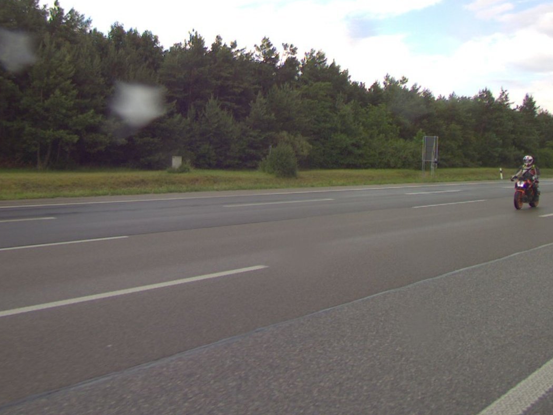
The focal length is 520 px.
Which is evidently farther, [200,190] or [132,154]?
[132,154]

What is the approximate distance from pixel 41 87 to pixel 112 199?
1640 cm

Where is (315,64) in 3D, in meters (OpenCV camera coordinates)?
(4.75, -16.92, 64.67)

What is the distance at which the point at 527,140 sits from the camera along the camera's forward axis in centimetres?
8132

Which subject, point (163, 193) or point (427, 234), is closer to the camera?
point (427, 234)

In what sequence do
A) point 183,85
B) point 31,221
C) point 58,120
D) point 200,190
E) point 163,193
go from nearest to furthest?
point 31,221 → point 163,193 → point 200,190 → point 58,120 → point 183,85

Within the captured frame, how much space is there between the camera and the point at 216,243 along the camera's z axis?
9.36m

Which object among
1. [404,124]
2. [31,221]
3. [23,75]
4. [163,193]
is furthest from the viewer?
[404,124]

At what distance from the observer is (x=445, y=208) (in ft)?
57.7

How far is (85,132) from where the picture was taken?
113 ft

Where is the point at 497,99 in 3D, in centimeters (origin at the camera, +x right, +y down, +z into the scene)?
(3037, -1471, 7725)

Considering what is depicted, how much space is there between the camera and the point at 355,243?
968cm

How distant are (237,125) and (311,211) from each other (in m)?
29.9

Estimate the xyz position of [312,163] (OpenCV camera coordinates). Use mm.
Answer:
(3504, -4311, 53408)

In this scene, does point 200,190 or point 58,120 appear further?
point 58,120

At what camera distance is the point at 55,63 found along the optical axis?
30373 mm

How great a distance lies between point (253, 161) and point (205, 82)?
9.65m

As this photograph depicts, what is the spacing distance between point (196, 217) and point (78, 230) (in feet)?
11.9

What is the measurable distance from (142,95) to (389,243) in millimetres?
31355

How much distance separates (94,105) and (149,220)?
27.4m

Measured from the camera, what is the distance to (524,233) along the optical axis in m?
11.7

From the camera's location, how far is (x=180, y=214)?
13585 millimetres

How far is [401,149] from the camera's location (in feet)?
188
